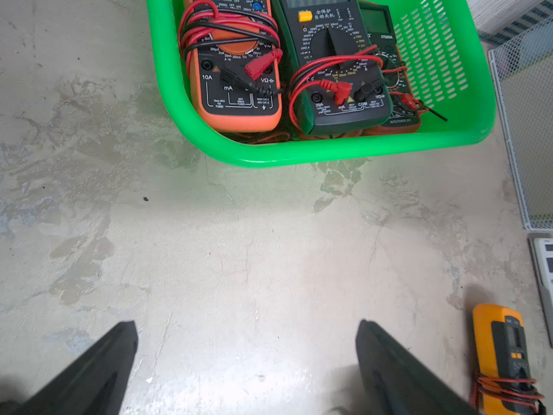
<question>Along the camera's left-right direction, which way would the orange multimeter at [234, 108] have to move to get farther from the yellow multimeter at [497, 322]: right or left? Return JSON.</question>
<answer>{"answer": "left"}</answer>
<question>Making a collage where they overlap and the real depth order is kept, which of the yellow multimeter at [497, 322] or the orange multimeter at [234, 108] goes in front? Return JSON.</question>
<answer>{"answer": "the orange multimeter"}</answer>
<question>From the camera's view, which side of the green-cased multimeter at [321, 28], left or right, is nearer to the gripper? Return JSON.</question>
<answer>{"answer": "left"}</answer>
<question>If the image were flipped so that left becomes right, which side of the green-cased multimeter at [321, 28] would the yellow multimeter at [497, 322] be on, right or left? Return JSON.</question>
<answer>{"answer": "left"}</answer>
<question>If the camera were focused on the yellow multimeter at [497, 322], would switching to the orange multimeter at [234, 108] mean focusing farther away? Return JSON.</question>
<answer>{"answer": "no"}</answer>
